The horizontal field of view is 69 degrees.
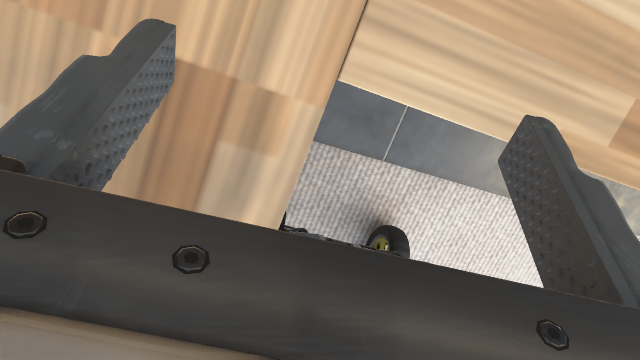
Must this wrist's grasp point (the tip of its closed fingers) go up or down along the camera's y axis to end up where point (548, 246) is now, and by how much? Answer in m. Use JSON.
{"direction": "down", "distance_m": 0.044}

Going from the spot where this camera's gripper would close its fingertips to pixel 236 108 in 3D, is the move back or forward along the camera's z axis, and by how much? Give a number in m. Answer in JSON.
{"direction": "forward", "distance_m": 0.147}

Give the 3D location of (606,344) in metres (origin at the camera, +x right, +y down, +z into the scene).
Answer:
(0.040, 0.023, 0.066)

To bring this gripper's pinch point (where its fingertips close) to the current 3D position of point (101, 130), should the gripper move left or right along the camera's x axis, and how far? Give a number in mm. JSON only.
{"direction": "left", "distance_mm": 56}

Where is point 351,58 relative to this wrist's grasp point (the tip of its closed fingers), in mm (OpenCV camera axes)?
(11, -51, 148)

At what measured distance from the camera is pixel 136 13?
26.7 centimetres

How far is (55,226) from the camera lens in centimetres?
5.9

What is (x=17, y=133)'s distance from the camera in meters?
0.088

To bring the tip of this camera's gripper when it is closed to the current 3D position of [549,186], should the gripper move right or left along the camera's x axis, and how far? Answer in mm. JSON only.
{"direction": "right", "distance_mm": 53}

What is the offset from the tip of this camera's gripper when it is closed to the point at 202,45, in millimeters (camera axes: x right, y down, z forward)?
(-80, -54, 129)

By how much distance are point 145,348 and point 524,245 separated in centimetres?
166.0

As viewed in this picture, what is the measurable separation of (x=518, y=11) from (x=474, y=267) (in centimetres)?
135.5

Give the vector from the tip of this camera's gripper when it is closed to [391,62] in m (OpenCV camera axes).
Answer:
(0.037, -0.050, 0.153)

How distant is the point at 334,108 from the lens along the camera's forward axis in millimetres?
1255

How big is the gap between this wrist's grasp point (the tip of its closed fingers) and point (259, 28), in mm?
153

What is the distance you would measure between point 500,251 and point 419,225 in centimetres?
31.7

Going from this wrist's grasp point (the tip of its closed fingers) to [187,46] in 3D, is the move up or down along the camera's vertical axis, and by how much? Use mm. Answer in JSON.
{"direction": "up", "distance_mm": 53}

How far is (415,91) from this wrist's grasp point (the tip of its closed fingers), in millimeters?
176

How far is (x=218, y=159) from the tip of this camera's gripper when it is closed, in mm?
176

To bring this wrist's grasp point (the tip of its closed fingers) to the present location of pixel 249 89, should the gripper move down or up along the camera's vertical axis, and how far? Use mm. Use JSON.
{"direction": "up", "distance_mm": 31}
